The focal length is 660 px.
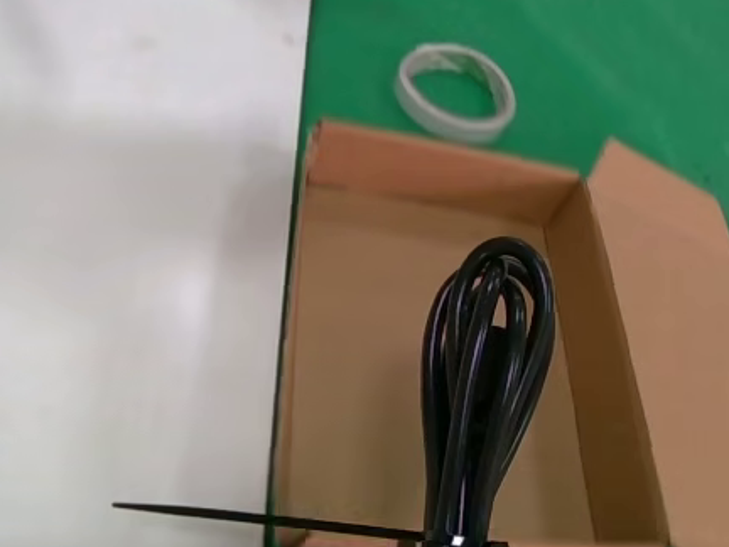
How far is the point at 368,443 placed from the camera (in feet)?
1.137

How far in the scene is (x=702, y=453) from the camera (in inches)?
13.90

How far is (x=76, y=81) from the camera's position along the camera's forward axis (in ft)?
1.404

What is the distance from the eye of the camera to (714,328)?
0.428m

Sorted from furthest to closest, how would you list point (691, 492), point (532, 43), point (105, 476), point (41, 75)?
point (532, 43)
point (41, 75)
point (691, 492)
point (105, 476)

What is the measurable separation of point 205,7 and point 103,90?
4.42 inches

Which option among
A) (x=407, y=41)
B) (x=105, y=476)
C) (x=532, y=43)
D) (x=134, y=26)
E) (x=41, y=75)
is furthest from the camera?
(x=532, y=43)

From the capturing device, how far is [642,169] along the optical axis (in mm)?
465

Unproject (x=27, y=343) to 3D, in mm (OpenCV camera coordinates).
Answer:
(-163, 34, 331)

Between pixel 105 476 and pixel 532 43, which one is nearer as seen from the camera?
pixel 105 476

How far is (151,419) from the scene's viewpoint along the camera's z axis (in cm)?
32.5

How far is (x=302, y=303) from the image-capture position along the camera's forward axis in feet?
1.254

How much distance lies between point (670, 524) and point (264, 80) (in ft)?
1.230

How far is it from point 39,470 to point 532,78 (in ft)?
1.510

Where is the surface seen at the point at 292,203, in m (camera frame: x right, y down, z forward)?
(-0.044, -0.043, 0.423)

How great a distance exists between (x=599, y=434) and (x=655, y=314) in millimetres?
86

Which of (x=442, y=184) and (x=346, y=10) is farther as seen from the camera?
(x=346, y=10)

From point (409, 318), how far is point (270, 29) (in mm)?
250

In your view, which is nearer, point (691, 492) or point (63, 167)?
point (691, 492)

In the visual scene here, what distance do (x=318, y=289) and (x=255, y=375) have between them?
66mm

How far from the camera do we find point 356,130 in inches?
15.83

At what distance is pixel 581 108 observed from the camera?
554 millimetres

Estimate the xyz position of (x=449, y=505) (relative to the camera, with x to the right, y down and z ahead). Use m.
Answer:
(0.019, 0.051, 0.141)
